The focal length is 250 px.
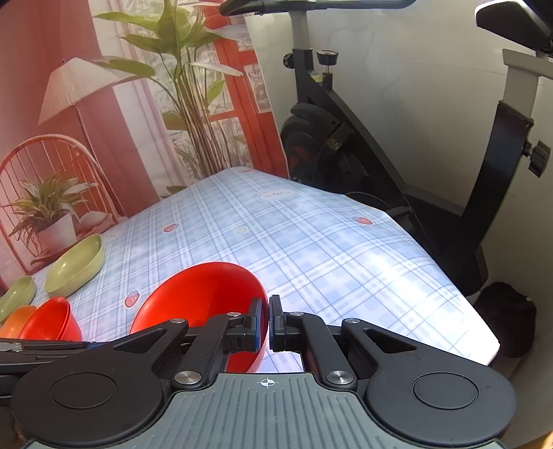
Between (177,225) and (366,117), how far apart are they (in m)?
0.80

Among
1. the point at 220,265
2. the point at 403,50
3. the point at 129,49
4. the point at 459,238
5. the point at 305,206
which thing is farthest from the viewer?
the point at 403,50

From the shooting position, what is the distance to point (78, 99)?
0.45 meters

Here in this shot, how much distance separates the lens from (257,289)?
0.556 feet

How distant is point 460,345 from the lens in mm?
145

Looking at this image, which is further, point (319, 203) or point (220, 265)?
point (319, 203)

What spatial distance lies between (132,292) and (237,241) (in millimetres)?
160

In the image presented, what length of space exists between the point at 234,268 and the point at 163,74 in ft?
1.97

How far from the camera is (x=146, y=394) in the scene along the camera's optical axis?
4.7 cm

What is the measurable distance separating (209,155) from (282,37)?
69.1 centimetres

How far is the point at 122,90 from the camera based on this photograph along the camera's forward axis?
495 millimetres

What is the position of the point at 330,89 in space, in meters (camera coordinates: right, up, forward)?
(0.178, 0.407, 0.589)

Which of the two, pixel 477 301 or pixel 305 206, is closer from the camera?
pixel 305 206

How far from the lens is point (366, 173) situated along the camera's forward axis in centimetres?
61.3

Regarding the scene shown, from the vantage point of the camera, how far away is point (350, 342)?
3.14 inches

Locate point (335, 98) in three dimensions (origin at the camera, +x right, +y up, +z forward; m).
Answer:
(0.186, 0.374, 0.584)

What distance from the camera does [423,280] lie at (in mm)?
210

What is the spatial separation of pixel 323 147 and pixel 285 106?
39.2cm

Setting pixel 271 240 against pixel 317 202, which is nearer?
pixel 271 240

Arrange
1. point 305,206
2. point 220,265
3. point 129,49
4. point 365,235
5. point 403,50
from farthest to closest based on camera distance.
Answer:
point 403,50
point 129,49
point 305,206
point 365,235
point 220,265

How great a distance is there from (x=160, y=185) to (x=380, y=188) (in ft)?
1.91

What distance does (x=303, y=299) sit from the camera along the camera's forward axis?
235 millimetres

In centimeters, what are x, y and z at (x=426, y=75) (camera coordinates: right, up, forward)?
(46.8, 47.8, 51.9)
